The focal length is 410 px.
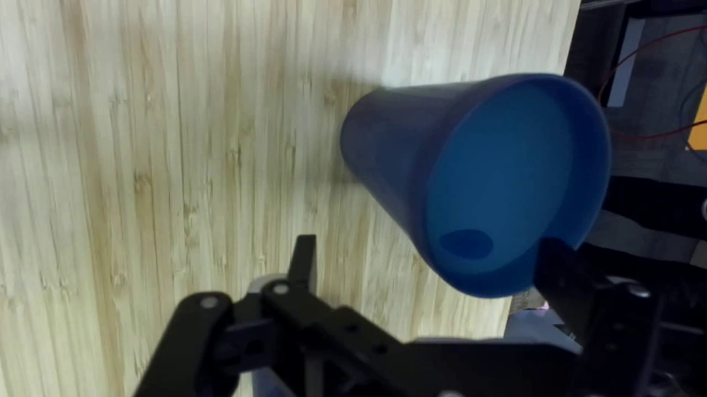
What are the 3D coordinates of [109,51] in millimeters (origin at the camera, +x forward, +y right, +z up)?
(195, -117, 72)

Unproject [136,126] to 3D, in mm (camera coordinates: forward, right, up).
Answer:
(209, -112, 38)

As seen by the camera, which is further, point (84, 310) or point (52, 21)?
point (84, 310)

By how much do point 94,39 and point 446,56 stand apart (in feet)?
0.633

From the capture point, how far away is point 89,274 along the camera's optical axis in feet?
0.738

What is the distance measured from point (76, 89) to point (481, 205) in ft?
0.656

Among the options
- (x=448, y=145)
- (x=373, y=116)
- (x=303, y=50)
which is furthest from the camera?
(x=303, y=50)

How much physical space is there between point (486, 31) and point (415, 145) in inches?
6.03

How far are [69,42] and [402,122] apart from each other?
15.9 centimetres

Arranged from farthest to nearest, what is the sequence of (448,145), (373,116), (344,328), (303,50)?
1. (303,50)
2. (373,116)
3. (448,145)
4. (344,328)

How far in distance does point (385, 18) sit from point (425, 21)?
2.6 cm

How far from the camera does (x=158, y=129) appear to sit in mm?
213

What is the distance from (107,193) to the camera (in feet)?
0.705

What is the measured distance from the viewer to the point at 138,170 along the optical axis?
21.6cm

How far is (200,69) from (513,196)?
0.169 metres

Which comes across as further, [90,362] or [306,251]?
[90,362]

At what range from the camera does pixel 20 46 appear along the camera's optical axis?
0.183 metres

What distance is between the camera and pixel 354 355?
8.3 cm

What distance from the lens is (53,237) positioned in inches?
8.38

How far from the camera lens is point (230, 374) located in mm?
112

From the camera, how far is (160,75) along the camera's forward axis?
0.674ft

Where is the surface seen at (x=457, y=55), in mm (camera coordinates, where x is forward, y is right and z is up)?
(259, 66, 93)
